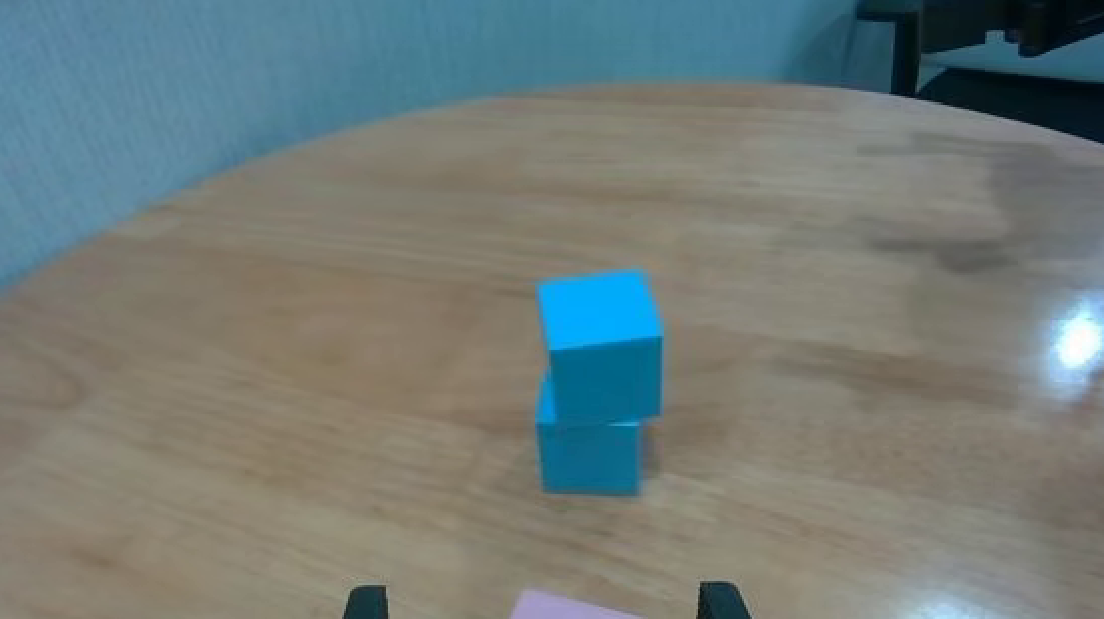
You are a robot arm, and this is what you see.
Does the blue block seen at (604,330) measure less than 1.6 inches from side to side? Answer yes or no. Answer: yes
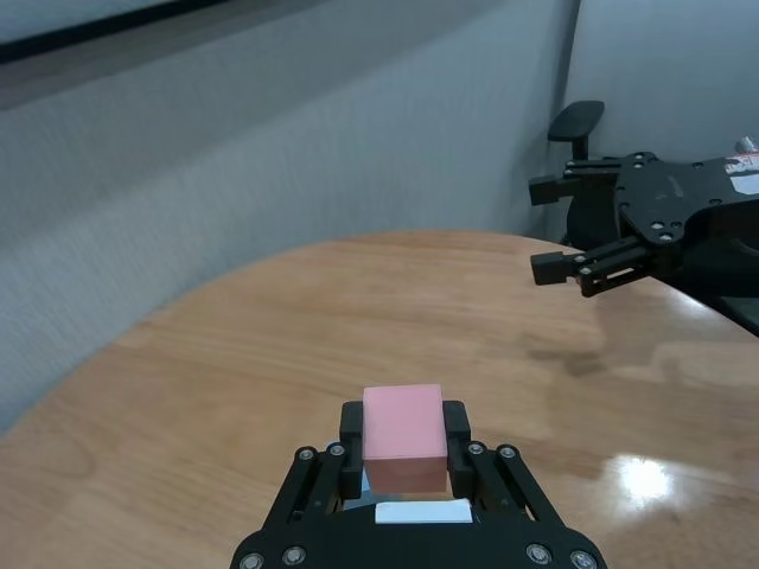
Does the pink block measure less than 0.7 inches from side to side? Answer yes or no. Answer: no
